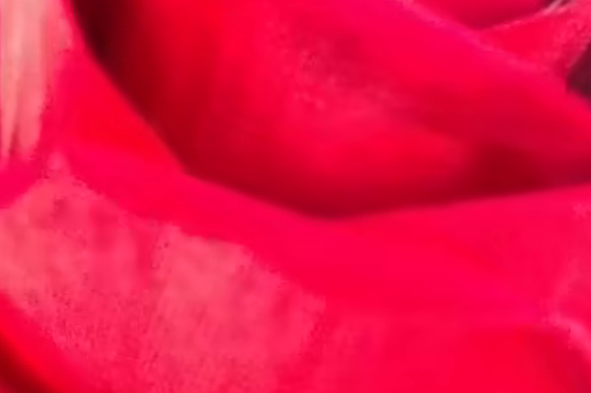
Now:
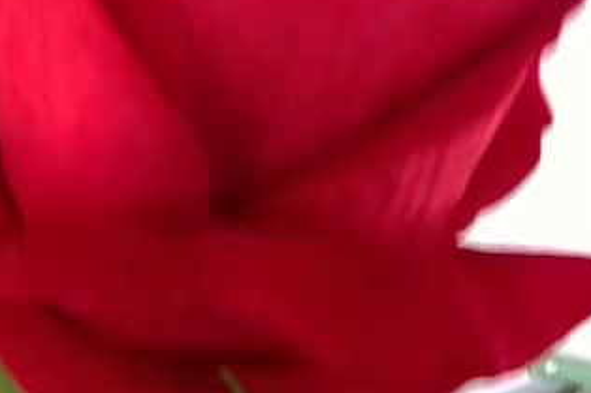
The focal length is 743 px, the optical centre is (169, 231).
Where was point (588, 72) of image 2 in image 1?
out of view
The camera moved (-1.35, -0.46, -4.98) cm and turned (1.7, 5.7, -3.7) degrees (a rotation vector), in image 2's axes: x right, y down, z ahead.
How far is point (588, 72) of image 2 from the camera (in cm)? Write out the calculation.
In image 1: out of view, so can't triangulate
Depth by eye ≈ 11.9 cm
